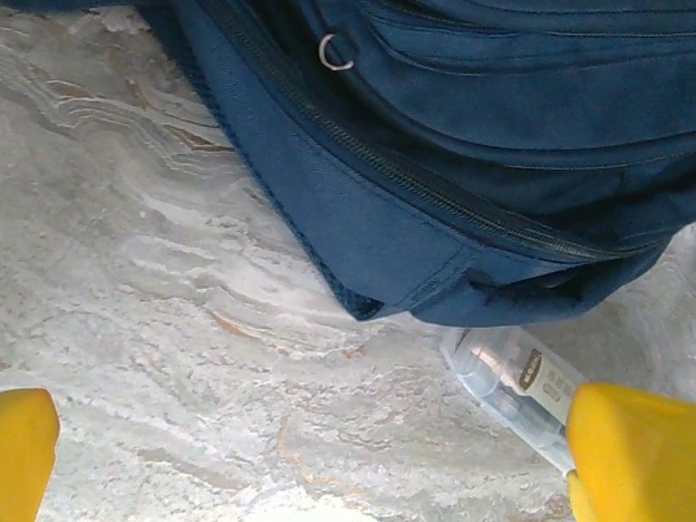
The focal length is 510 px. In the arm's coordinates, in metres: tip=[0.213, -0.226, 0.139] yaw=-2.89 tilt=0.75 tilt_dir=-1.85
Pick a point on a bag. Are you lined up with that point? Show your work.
Bag: pixel (464, 100)
Where the gripper would land, going straight down: (176, 364)
Error right in the image ≈ 0.080 m
Error up in the image ≈ 0.093 m
Image right, in the arm's axes = (cos(yaw), sin(yaw)) = (cos(-2.89), sin(-2.89)) = (-0.969, -0.249)
Image up, in the arm's axes = (-sin(yaw), cos(yaw)) = (0.249, -0.969)
Move = error right · image right + error up · image up = 0.080 · (-0.969, -0.249) + 0.093 · (0.249, -0.969) = (-0.054, -0.110) m
Target = tip + move = (0.213, -0.226) + (-0.054, -0.110) = (0.159, -0.336) m
Length of the move = √((-0.054)² + (-0.110)²) = 0.123 m
Lined up (within 0.02 m)? 0.123 ≥ 0.02, so no
